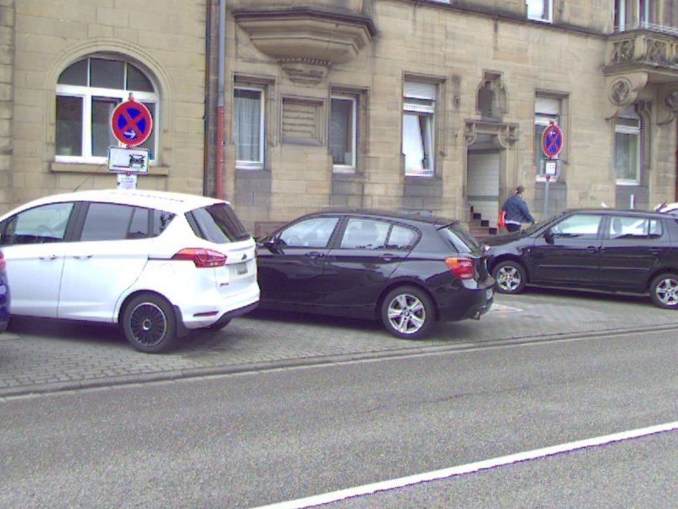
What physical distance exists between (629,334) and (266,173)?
766 cm

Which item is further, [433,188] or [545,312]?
[433,188]

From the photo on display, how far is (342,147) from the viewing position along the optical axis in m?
18.0

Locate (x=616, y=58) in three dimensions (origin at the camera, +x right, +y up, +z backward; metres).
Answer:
(6.92, 4.79, -21.74)

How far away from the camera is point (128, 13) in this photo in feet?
46.4

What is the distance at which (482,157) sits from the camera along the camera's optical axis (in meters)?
20.9

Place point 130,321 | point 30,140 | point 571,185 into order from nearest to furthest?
point 130,321
point 30,140
point 571,185

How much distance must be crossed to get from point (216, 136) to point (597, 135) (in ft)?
37.2

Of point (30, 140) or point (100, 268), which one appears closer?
point (100, 268)

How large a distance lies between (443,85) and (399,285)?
9.92 m

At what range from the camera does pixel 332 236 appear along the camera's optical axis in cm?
1042

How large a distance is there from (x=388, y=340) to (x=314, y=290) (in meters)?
1.22

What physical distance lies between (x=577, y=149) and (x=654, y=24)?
354 centimetres

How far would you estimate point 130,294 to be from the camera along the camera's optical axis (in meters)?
8.33

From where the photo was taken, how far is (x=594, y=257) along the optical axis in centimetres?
1436

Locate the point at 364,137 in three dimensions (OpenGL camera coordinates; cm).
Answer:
(49, 237, -1760)

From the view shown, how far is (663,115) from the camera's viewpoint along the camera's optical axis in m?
23.9

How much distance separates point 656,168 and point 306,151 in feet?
38.7

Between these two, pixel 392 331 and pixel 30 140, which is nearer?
pixel 392 331

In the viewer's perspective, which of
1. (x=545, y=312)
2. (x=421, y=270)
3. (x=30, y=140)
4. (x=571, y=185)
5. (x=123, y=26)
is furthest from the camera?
(x=571, y=185)

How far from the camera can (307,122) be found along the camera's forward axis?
55.4 ft

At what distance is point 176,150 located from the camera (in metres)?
14.9

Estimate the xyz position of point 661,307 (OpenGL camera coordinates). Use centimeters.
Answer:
(489, -75, -1355)
